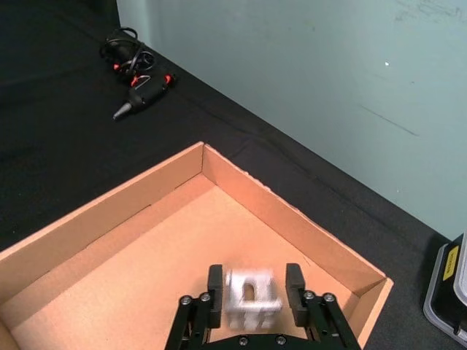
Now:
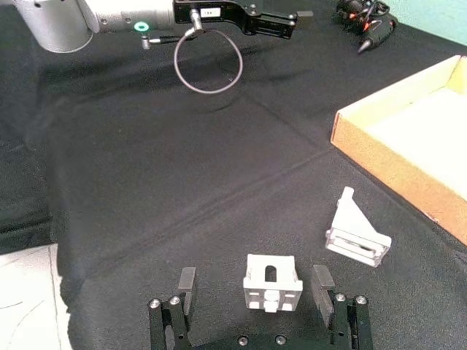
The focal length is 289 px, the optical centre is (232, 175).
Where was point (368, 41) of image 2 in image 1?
[128, 105]
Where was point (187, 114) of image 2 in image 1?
out of view
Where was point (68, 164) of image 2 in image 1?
out of view
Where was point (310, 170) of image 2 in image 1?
out of view
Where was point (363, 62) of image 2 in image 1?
[119, 132]
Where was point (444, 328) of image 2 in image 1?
out of view
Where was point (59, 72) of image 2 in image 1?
out of view
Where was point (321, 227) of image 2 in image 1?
out of view
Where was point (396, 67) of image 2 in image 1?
[158, 140]
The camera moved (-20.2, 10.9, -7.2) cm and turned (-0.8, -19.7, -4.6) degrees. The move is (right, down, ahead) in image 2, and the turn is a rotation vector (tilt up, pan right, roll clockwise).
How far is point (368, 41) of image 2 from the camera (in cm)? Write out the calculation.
In image 1: (128, 105)
Lens distortion: small
Corrected for the turn = (128, 105) rotated by (0.8, 19.7, 4.6) degrees = (237, 101)
Shift in x = 237 − 368 = -131 px
Pixels from centre = 237 − 232 = 5 px
Depth = (focal length × move right − pixels from centre × move ahead) / shift = (289 × (-20.2) − 5 × (-7.2)) / (-131) = (-5837.8 − (-36)) / (-131) = -5801.8 / (-131) = 44.3 cm
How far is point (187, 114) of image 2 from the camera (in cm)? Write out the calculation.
In image 1: out of view, so can't triangulate
Depth ≈ 35.7 cm
